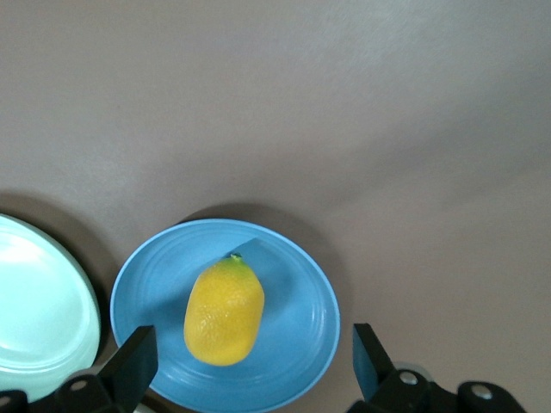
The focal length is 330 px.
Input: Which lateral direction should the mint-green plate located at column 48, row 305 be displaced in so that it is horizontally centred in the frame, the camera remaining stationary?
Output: Right
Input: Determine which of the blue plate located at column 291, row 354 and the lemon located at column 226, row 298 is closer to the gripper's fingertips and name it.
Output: The lemon
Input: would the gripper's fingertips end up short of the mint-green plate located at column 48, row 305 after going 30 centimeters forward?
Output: Nope
